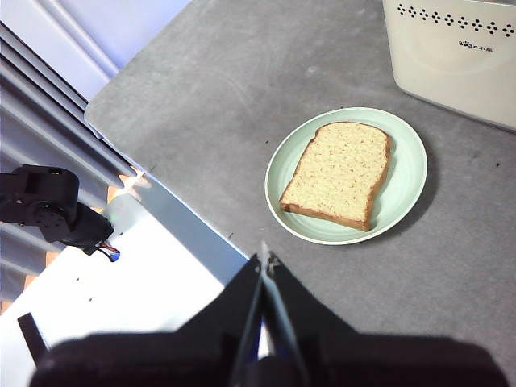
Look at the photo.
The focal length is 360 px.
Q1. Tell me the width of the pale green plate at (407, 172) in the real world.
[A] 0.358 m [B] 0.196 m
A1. B

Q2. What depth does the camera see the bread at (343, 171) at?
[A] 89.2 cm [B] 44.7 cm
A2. B

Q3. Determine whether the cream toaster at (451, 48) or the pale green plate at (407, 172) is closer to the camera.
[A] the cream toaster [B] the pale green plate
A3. A

